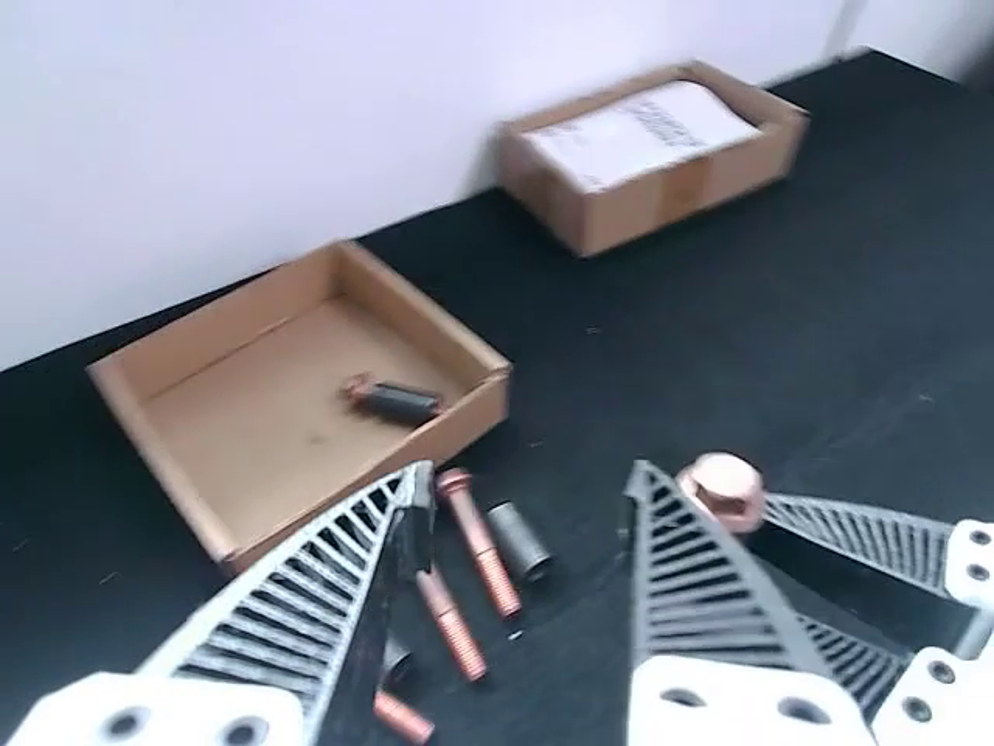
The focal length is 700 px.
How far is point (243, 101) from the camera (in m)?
0.392
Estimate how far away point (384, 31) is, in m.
0.410
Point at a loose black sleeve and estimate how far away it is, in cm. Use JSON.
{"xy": [519, 538], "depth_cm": 31.8}
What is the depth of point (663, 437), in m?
0.368
